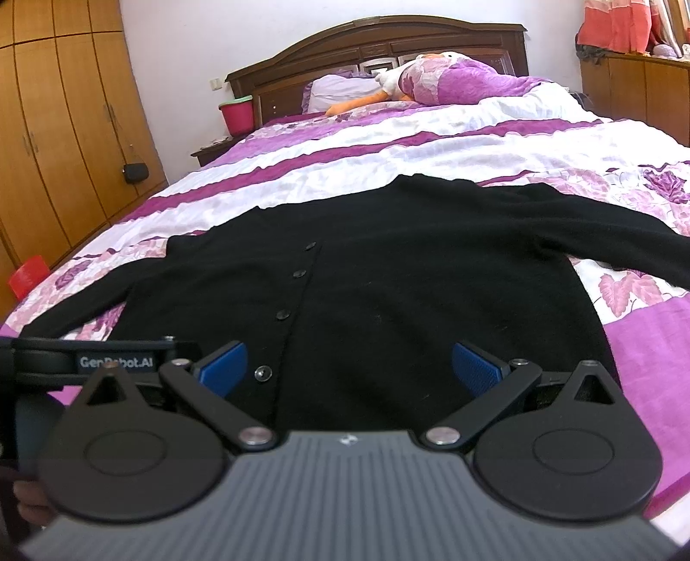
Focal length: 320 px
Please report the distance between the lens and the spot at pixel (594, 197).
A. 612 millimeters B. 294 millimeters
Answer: B
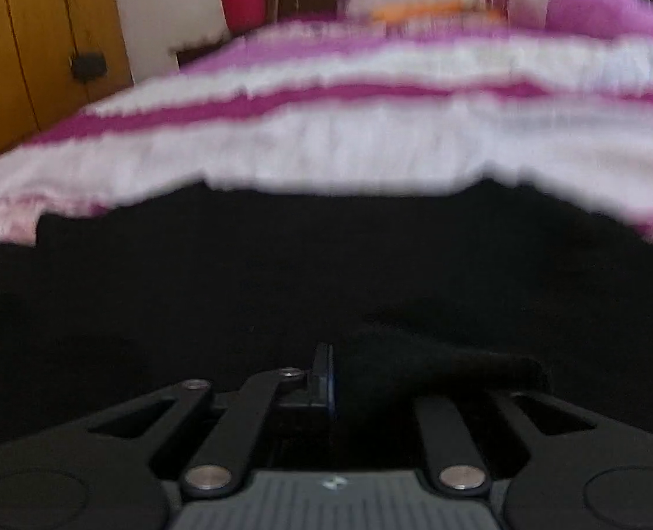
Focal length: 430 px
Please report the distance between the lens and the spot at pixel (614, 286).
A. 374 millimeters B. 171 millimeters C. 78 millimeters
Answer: B
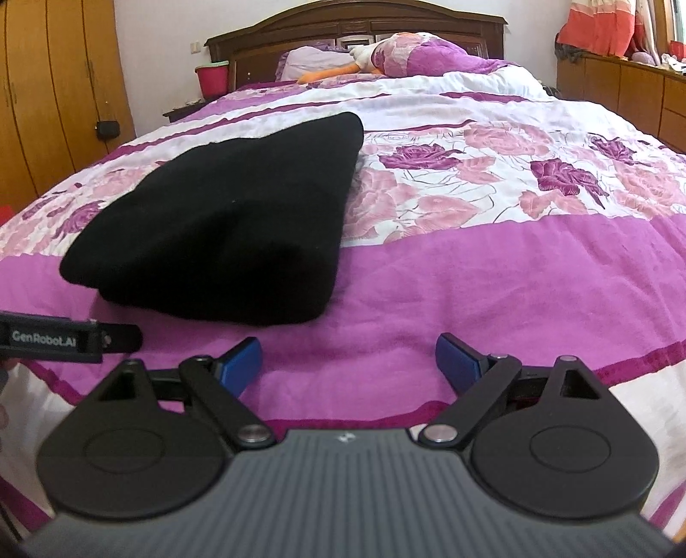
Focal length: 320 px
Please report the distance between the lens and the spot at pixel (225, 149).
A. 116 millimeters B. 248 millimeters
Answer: B
